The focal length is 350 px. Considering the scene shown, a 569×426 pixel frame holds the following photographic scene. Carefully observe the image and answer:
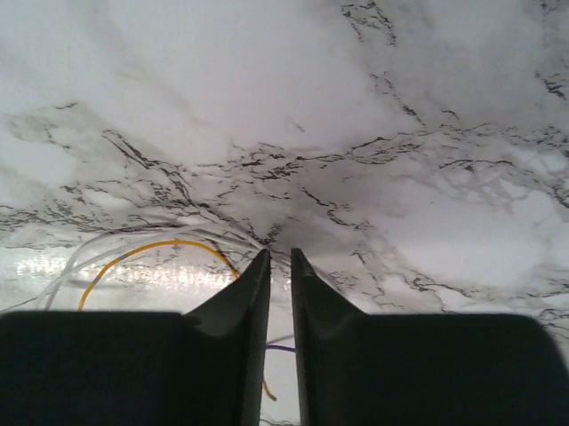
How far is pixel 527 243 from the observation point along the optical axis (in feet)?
0.514

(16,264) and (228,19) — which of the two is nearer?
(228,19)

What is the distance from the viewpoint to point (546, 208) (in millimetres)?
150

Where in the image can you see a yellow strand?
(160, 244)

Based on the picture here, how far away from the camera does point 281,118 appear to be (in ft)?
0.434

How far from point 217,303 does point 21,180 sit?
109 millimetres

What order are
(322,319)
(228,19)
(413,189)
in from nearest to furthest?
(322,319) → (228,19) → (413,189)

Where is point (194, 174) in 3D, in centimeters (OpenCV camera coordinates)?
(-3.7, -1.6, 14.0)

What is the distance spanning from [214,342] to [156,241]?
0.117 metres

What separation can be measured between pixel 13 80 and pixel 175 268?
0.093 metres

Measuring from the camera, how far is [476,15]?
12.1 centimetres

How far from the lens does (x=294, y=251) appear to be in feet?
0.468

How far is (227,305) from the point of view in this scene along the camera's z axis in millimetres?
86

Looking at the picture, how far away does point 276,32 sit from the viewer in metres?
0.121

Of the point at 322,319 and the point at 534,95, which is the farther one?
the point at 534,95

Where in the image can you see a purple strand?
(292, 349)

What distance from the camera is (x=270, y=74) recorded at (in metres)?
0.126

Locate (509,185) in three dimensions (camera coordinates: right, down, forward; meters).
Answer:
(0.094, -0.013, 0.145)

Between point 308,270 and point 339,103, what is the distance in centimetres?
6.3
